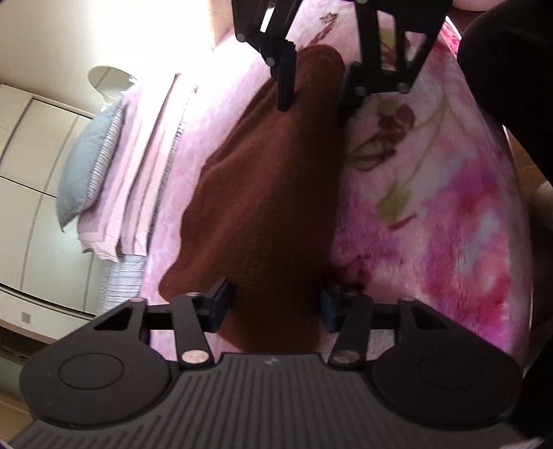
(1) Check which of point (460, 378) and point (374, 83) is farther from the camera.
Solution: The farther one is point (374, 83).
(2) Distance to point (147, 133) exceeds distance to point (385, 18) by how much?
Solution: About 25.2 inches.
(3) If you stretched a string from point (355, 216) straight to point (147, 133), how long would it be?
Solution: They're about 34.8 inches apart.
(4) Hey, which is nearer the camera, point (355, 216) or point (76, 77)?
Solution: The nearer one is point (355, 216).
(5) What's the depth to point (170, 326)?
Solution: Looks like 3.5 inches.
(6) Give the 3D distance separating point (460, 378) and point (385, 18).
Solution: Straight line: 10.5 inches.
